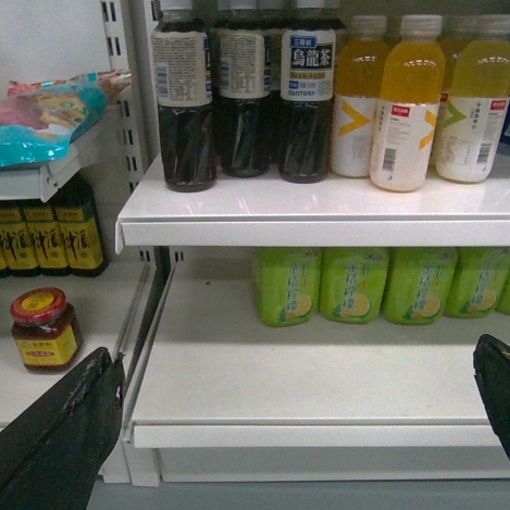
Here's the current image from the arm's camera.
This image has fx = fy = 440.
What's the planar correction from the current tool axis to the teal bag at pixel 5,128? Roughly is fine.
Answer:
Move the gripper 25 cm left and 4 cm down.
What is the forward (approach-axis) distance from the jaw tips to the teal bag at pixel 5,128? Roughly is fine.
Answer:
Around 36 cm to go.
